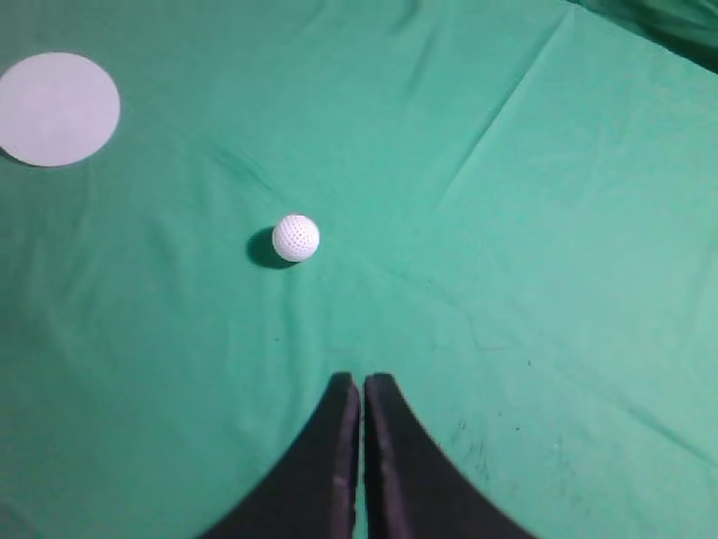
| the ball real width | 1.6 inches |
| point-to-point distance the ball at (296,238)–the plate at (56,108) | 11.3 inches |
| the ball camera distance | 18.0 inches |
